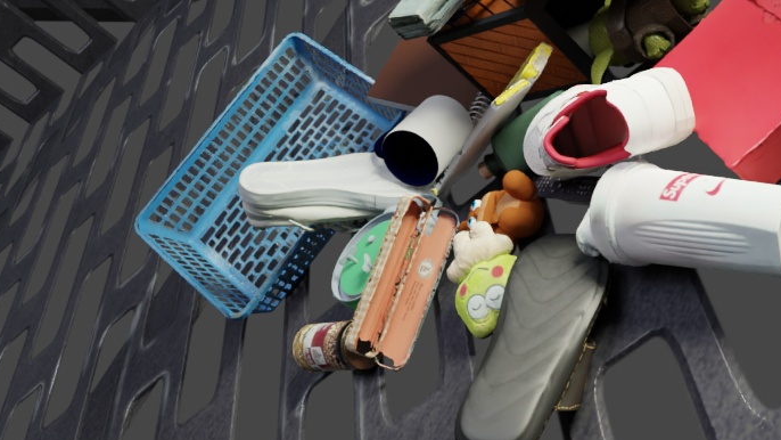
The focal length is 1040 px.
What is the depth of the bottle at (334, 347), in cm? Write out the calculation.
Edge pixels: (295, 362), (373, 359)
Real size ~ 9.0 cm
Apparent size = sqrt((373 - 295)**2 + (362 - 359)**2) = 78 px
Depth = focal length * real size / apparent size = 1040 * 9.0 / 78 = 120.0 cm
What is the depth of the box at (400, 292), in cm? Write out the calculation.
Edge pixels: (436, 204), (373, 363)
Real size ~ 18.6 cm
Apparent size = sqrt((436 - 373)**2 + (363 - 204)**2) = 171 px
Depth = focal length * real size / apparent size = 1040 * 18.6 / 171 = 113.1 cm
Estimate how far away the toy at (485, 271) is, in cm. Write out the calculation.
Edge pixels: (504, 234), (474, 336)
Real size ~ 10.9 cm
Apparent size = sqrt((504 - 474)**2 + (336 - 234)**2) = 106 px
Depth = focal length * real size / apparent size = 1040 * 10.9 / 106 = 106.9 cm
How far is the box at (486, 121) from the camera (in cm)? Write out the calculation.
Edge pixels: (547, 43), (436, 196)
Real size ~ 21.7 cm
Apparent size = sqrt((547 - 436)**2 + (196 - 43)**2) = 189 px
Depth = focal length * real size / apparent size = 1040 * 21.7 / 189 = 119.4 cm
